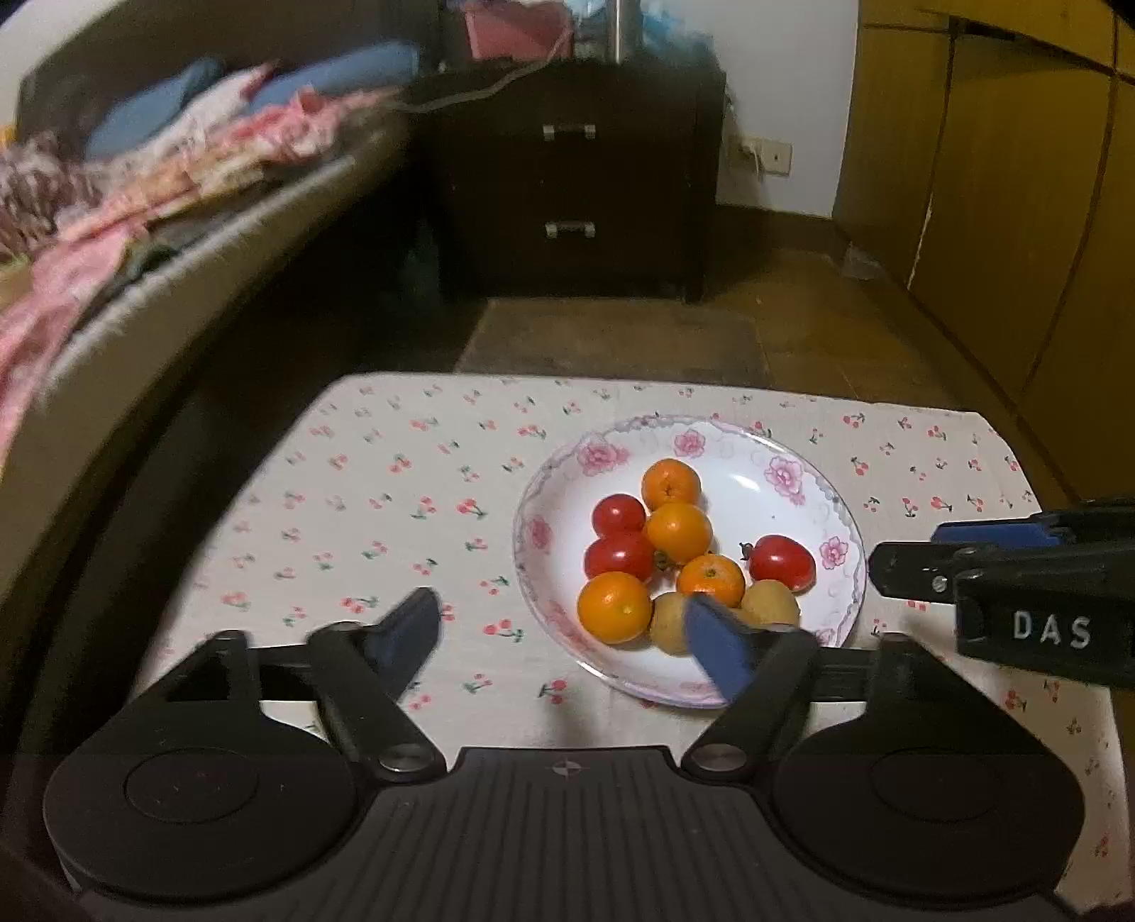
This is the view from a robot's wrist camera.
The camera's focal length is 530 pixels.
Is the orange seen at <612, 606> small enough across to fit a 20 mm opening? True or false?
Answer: false
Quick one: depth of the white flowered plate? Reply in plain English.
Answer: 313 mm, roughly.
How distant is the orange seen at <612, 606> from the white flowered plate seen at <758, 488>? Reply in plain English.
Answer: It comes to 138 mm.
